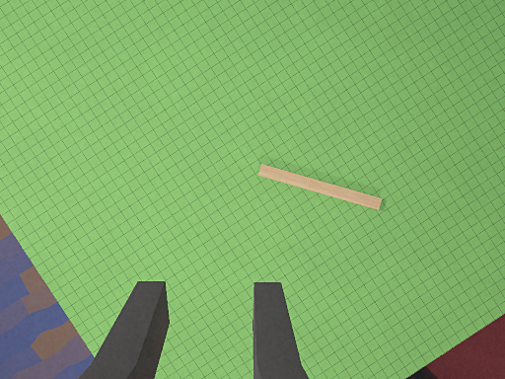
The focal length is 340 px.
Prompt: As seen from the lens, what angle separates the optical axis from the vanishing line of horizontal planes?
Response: 89°

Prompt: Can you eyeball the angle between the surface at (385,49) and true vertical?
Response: 90°

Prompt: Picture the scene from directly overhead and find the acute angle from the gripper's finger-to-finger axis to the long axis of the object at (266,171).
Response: 15°

